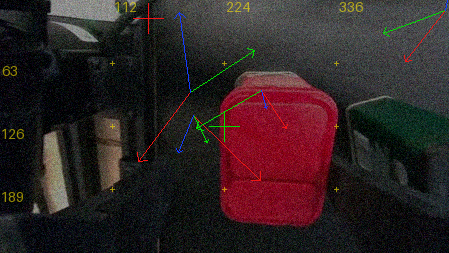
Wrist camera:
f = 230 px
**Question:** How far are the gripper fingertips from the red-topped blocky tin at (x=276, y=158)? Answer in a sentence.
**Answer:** From the end effector fingertips to the red-topped blocky tin at (x=276, y=158) it is 23mm.

